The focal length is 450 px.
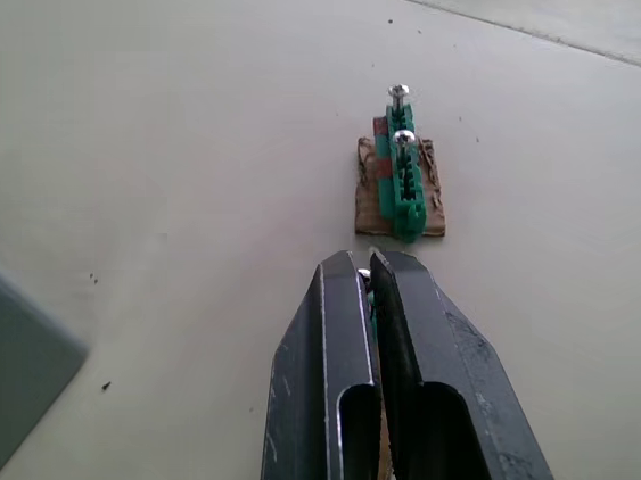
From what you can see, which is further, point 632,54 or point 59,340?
point 632,54

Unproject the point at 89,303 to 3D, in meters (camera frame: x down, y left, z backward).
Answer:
(0.019, 0.068, -0.129)

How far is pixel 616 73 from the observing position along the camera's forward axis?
16.9 cm

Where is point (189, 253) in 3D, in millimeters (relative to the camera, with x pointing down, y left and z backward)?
(4, 40, -136)

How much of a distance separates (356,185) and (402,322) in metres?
0.08

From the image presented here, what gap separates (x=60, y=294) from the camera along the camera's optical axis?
0.13 metres

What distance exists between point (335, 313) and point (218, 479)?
0.185 feet

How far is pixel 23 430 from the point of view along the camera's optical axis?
10.8 cm

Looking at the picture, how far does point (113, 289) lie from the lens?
0.429 feet

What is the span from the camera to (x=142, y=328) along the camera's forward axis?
0.12 m

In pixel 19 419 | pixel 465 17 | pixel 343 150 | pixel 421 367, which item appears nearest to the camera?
pixel 421 367

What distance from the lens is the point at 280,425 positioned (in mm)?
61

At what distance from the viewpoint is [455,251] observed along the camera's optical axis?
130 millimetres

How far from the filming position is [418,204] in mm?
124

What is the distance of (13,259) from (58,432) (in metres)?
0.06

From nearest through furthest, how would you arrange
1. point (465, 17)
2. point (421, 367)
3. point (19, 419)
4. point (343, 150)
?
point (421, 367)
point (19, 419)
point (343, 150)
point (465, 17)

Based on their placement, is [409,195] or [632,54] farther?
[632,54]

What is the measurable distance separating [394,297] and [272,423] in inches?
1.13

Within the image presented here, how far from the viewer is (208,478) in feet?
0.33

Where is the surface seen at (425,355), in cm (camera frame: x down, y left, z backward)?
(1.7, -1.5, -6.5)

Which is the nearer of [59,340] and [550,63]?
[59,340]

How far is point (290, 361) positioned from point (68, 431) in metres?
0.08
